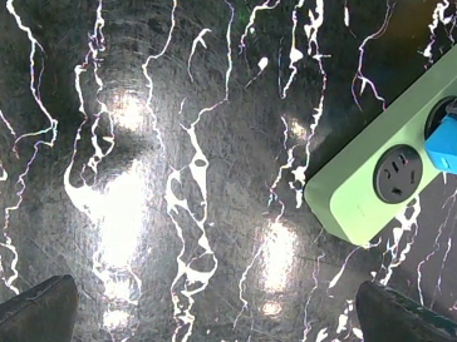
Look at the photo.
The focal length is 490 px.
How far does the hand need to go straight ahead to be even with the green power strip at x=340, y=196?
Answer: 11.8 cm
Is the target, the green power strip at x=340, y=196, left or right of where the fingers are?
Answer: right
